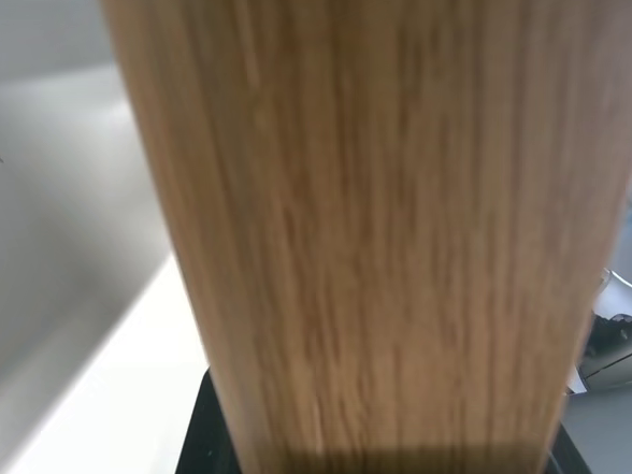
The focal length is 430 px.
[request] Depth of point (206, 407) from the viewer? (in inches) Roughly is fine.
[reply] 3
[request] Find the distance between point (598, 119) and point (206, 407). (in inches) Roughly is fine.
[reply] 3
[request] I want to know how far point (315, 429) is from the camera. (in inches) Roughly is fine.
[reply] 2
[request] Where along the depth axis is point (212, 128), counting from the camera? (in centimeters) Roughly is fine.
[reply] 4
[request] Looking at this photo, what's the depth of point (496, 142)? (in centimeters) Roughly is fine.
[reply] 4
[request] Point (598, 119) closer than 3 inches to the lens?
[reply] yes
